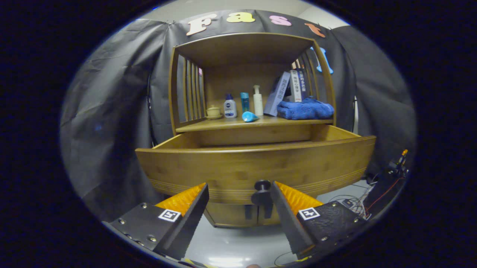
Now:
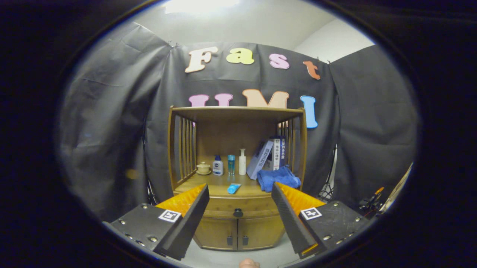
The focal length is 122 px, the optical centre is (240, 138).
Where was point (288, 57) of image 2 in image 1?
[289, 19]
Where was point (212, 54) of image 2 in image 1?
[212, 19]
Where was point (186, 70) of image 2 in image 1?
[187, 33]
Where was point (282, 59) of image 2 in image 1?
[283, 19]
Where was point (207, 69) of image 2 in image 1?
[209, 29]
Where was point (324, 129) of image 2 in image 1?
[340, 77]
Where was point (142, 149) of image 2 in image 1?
[147, 108]
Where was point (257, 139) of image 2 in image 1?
[271, 78]
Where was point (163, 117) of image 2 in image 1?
[168, 73]
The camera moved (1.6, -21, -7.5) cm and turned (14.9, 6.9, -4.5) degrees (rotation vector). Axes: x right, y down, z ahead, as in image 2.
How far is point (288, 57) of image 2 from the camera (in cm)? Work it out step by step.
Same point in image 1: (289, 19)
Lens distortion: too large to triangulate
Estimated depth ≈ 85.1 cm
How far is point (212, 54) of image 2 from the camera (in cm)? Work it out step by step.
Same point in image 1: (212, 19)
Lens distortion: too large to triangulate
Estimated depth ≈ 80.8 cm
